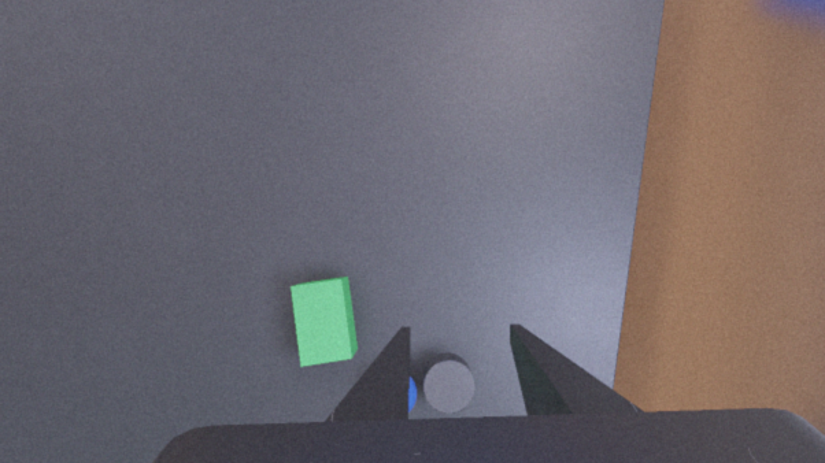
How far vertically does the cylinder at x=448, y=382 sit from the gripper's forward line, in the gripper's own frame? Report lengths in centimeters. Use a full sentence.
From the hand camera's perspective, the cylinder at x=448, y=382 is offset from the gripper centerline by 16.0 centimetres down.
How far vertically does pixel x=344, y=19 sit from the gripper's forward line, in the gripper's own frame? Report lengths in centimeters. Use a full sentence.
From the hand camera's perspective, pixel x=344, y=19 is offset from the gripper centerline by 14.5 centimetres up.
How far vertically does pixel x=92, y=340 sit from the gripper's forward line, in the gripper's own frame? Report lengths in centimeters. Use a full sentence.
From the hand camera's perspective, pixel x=92, y=340 is offset from the gripper centerline by 13.3 centimetres down.
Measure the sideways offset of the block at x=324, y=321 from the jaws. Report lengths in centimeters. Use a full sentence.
The off-center distance of the block at x=324, y=321 from the gripper centerline is 9.6 centimetres left.
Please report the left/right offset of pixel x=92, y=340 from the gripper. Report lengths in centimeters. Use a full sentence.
For the fingers to line up with pixel x=92, y=340, the hand should shift 30.8 centimetres left.
